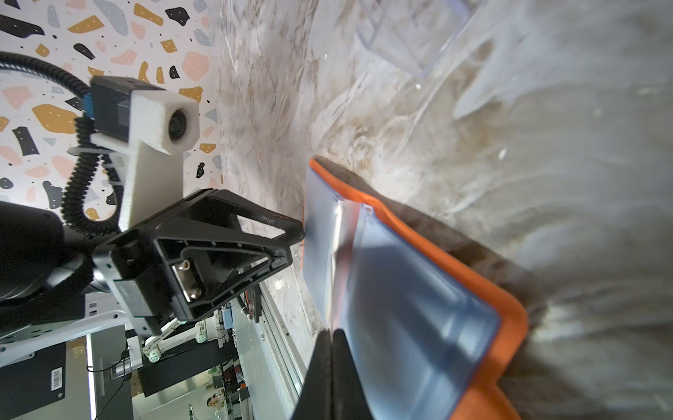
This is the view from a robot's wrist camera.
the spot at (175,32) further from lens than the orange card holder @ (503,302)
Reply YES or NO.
YES.
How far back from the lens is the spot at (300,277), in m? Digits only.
0.228
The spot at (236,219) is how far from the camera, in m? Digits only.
0.199
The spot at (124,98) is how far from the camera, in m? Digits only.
0.130
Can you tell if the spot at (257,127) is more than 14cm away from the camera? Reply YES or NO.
YES.
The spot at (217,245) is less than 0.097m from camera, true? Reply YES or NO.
NO.
